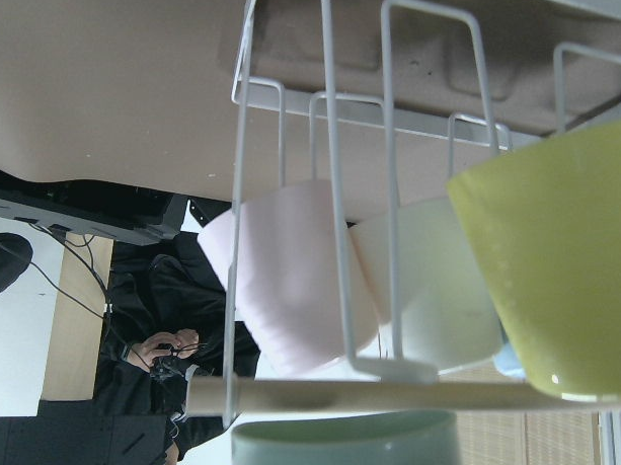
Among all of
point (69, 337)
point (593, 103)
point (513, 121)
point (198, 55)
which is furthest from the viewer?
point (69, 337)

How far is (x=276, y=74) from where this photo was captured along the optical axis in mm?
267

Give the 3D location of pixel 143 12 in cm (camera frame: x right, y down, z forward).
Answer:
(-7.8, -10.3, 22.1)

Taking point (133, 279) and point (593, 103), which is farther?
point (133, 279)

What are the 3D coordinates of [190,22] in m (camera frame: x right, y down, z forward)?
(-0.058, -0.101, 0.227)

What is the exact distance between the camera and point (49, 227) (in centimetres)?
59.9

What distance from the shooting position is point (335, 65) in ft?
0.836

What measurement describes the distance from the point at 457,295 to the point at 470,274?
1.3cm

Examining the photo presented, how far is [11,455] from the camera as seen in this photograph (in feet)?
2.897

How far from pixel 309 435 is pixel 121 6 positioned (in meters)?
0.202

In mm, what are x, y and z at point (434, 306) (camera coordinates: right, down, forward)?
(59, 35, 225)

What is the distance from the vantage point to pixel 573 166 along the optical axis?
0.138 meters

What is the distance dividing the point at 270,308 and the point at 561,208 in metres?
0.122

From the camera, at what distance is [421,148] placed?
0.358 metres

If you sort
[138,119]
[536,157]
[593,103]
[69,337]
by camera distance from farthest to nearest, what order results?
[69,337]
[138,119]
[593,103]
[536,157]

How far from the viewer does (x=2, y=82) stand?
0.946ft

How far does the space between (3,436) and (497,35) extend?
3.457 feet

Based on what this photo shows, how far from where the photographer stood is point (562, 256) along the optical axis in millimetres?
142

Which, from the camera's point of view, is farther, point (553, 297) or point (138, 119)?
point (138, 119)

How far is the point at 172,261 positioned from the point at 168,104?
109.4 centimetres

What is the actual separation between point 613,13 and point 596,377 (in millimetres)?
140

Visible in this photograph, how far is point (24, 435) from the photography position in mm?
899

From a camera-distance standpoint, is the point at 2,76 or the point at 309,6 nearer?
the point at 309,6
